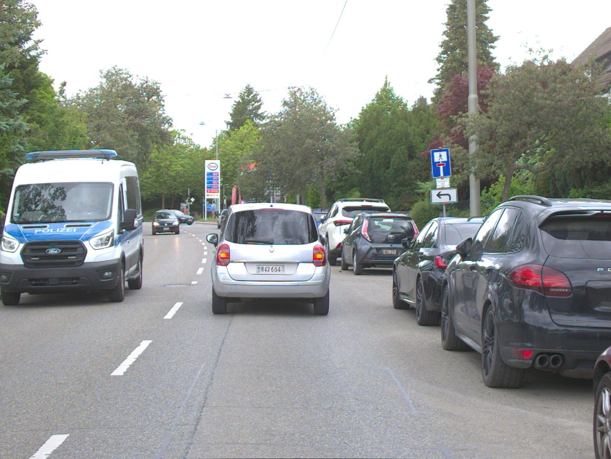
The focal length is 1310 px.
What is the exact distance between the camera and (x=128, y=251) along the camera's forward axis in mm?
21604

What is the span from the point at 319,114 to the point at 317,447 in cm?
5787

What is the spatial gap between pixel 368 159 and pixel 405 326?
55578 mm

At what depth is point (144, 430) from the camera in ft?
29.4

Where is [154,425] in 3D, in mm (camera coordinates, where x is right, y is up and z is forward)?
(-1061, -1367, 9191)

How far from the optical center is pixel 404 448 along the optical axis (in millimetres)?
8331

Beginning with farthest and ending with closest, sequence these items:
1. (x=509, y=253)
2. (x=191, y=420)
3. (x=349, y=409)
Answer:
(x=509, y=253), (x=349, y=409), (x=191, y=420)

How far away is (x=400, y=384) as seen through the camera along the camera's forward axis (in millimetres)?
11342

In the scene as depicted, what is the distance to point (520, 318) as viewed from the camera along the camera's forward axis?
34.5 feet

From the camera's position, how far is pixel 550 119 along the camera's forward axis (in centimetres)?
3093

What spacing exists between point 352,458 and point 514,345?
3.02 metres

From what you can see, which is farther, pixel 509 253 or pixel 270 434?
pixel 509 253

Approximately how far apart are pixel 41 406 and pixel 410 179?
5579 cm

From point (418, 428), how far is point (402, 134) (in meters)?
57.8

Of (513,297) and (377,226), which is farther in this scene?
(377,226)

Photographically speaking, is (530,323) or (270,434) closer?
(270,434)

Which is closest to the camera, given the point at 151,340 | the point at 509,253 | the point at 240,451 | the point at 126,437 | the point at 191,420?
the point at 240,451

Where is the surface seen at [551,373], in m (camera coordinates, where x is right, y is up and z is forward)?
(1.99, -1.16, 10.63)

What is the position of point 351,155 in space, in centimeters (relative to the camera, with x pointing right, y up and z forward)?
(233, 369, 6559)

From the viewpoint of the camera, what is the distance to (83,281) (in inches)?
843

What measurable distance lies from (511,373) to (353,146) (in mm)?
56720

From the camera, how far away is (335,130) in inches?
2621

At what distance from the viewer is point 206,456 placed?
793cm
